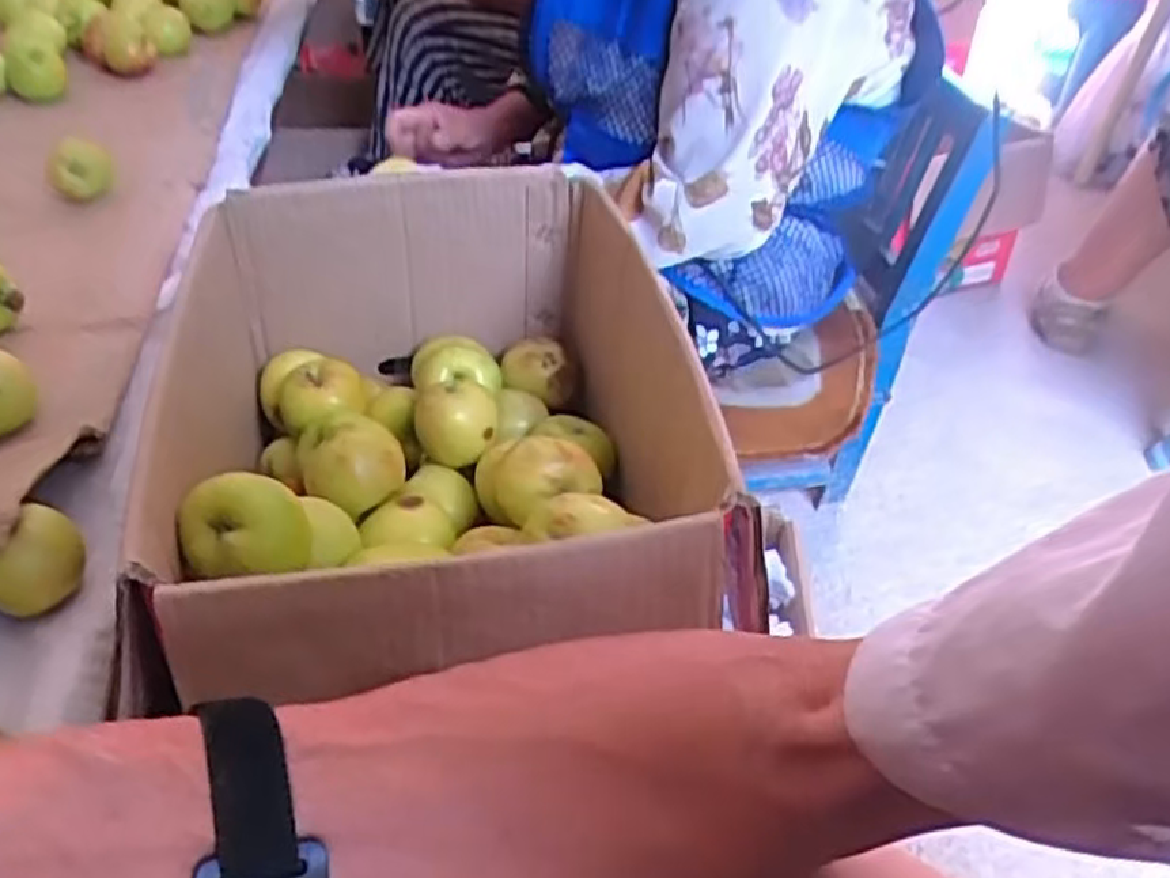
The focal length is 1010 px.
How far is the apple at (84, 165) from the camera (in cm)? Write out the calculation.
Edges: (46, 169), (114, 169)
Real span ≈ 6.3 cm
Apparent span = 114 - 46 = 68 px
Depth = focal length * real span / apparent span = 1010 * 6.3 / 68 = 93.6 cm
